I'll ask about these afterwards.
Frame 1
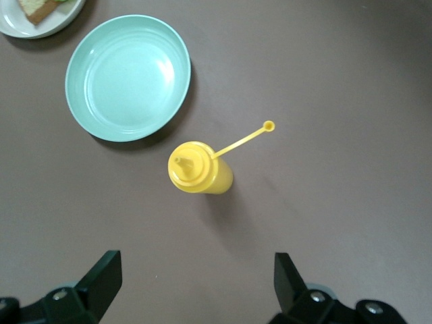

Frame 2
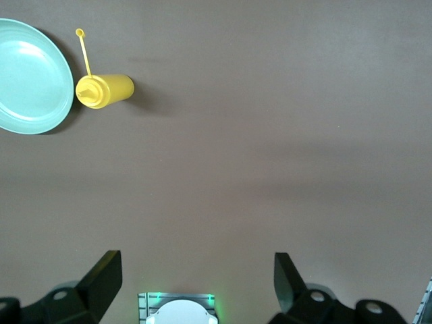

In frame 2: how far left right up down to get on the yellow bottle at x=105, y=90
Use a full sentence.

The end effector points straight at the yellow bottle at x=105, y=90 after shifting 15 cm to the left and 14 cm up.

